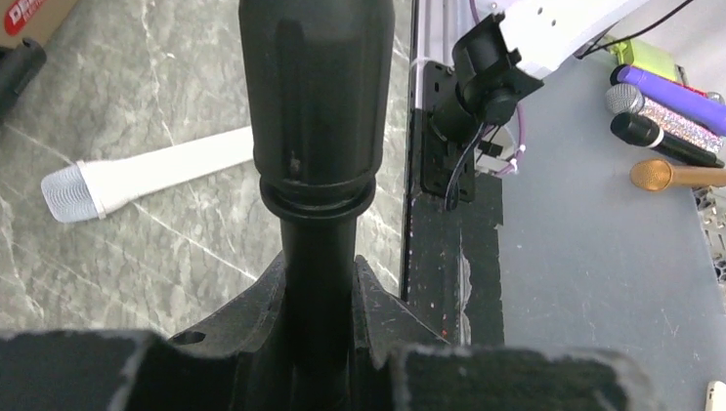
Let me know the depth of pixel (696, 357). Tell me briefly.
Estimated at 55cm.
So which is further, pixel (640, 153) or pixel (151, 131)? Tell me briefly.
pixel (640, 153)
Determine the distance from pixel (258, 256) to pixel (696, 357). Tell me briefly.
My estimate is 57cm.
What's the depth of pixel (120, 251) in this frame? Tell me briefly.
Its depth is about 35cm.
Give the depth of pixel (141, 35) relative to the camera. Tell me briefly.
That's 44cm.
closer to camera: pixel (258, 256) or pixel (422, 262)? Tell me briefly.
Pixel (258, 256) is closer to the camera.
